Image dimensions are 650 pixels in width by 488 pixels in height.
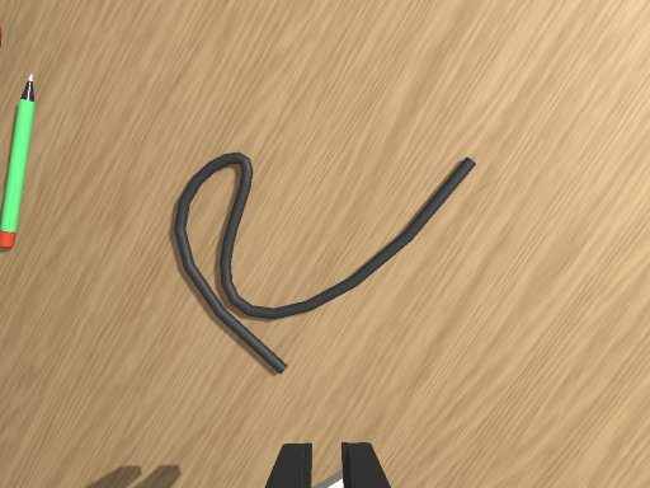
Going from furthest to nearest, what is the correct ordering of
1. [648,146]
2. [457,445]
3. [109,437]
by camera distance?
[109,437] → [457,445] → [648,146]

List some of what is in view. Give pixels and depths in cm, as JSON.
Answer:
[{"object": "pen", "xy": [17, 165], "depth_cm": 23.5}]

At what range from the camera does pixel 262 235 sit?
229 millimetres

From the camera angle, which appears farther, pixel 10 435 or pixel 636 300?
pixel 10 435

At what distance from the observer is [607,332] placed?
0.212 metres

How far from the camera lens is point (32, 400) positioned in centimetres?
25.5

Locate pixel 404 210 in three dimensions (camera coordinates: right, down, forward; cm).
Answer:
(3.9, -1.7, 21.9)

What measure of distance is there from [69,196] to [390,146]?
17.4 centimetres

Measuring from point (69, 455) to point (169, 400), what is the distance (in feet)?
0.235

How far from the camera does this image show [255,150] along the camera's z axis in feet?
0.739

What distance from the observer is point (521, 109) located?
0.208 metres

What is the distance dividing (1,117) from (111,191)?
74 millimetres

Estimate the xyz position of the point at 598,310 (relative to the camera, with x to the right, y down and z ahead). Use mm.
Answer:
(130, 32, 211)

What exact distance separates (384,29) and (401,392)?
0.179m

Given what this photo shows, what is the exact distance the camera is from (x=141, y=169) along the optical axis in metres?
0.234

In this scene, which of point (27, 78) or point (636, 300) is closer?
point (636, 300)

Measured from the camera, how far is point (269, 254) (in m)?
0.229

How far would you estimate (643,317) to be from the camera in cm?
20.9
